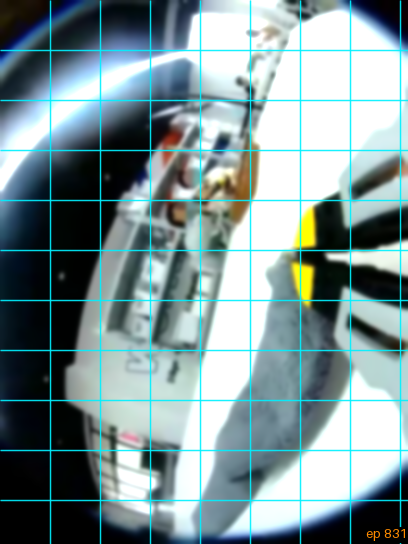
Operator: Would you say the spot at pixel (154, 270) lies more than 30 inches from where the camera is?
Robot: Yes.
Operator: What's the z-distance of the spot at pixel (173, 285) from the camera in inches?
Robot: 102.2 inches.
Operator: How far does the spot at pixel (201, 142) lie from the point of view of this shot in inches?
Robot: 111.2 inches.
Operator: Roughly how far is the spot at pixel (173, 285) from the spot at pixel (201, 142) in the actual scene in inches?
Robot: 102.5 inches.
